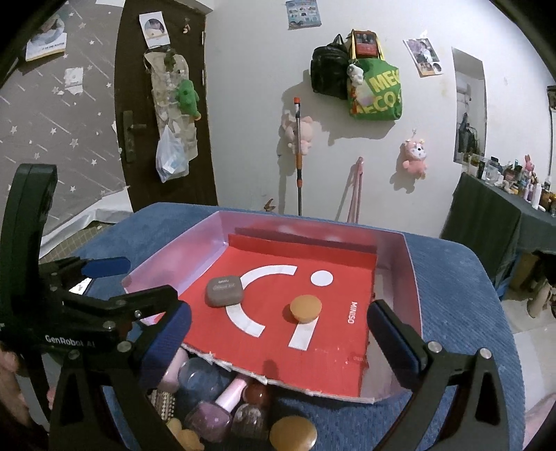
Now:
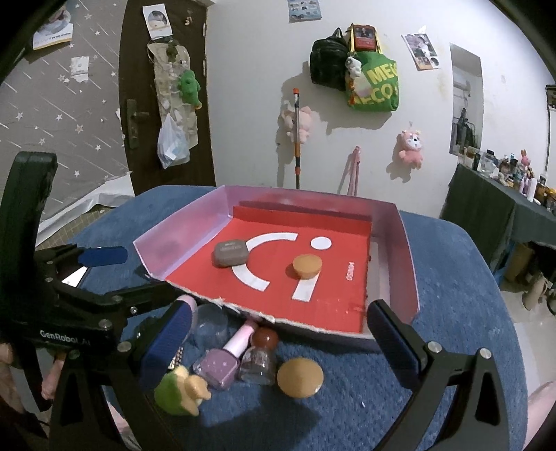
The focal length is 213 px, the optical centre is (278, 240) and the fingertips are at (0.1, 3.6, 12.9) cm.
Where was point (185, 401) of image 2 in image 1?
out of view
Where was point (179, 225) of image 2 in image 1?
[173, 255]
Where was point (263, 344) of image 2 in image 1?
[256, 401]
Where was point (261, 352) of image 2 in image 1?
[254, 410]
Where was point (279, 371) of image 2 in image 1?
[272, 428]
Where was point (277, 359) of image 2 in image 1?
[270, 415]
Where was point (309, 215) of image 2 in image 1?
[309, 246]
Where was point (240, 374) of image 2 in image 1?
[232, 431]
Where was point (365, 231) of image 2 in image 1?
[369, 264]
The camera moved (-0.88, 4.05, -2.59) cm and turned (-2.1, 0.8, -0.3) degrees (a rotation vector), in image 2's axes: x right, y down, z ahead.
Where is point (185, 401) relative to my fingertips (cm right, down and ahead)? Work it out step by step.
Match in image 1: out of view, so can't triangulate
Estimated depth ≈ 11.7 cm
Right of the camera ≈ -7.2 cm
Down from the camera ≈ 12.4 cm
Offset = (right, down, depth) - fingertips = (-7.2, 12.4, 11.7) - (0.1, 3.6, 12.9) = (-7.3, 8.8, -1.2) cm
Between the fingers? no
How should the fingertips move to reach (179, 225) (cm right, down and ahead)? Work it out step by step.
Match in image 1: (173, 255)
Lens distortion: too large to triangulate
Estimated depth ≈ 30.5 cm
Right of the camera ≈ -15.4 cm
Down from the camera ≈ -2.3 cm
Offset = (right, down, depth) - fingertips = (-15.4, -2.3, 30.5) - (0.1, 3.6, 12.9) = (-15.5, -5.9, 17.6) cm
Between the fingers? no
